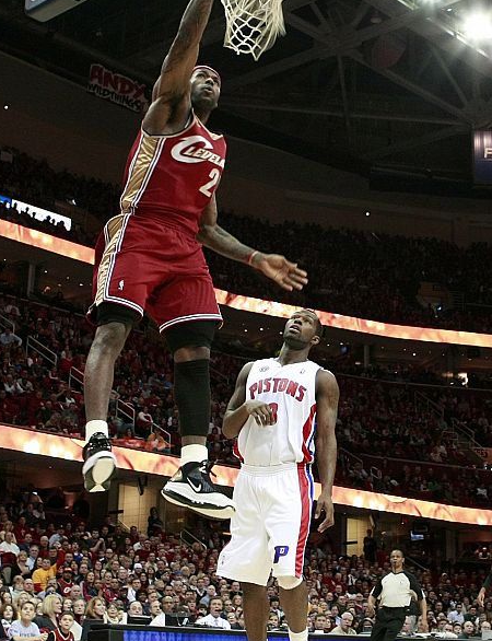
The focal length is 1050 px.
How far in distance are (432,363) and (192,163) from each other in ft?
112

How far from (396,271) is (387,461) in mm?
8938

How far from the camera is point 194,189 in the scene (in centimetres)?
515

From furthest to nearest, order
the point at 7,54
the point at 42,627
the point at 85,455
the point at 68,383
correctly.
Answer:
the point at 7,54 > the point at 68,383 > the point at 42,627 > the point at 85,455

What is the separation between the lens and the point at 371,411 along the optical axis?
32945 mm

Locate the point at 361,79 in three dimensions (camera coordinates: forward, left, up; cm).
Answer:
(3372, -375, 785)

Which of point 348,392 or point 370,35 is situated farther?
point 348,392

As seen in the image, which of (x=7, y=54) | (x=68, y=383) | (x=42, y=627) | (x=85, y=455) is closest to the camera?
(x=85, y=455)

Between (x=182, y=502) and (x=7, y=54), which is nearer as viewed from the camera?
(x=182, y=502)

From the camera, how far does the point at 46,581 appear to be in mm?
16164

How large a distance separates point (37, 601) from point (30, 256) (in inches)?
657

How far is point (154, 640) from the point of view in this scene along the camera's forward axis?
10277 millimetres

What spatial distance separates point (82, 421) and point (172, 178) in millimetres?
18364

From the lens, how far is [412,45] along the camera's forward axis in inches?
1217

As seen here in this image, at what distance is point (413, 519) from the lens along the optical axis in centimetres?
3337

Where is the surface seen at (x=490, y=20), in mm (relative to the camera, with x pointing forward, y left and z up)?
(26460, -6273, 7703)

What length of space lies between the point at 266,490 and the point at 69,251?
2189cm

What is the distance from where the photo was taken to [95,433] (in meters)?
4.58

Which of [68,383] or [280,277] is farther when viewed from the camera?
[68,383]

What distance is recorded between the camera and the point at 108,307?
4.84 meters

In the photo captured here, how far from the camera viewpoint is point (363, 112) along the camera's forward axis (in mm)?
32928

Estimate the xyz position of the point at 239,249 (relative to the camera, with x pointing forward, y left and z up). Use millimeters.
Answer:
(5468, 31, 369)

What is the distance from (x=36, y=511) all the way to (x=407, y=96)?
64.8 feet
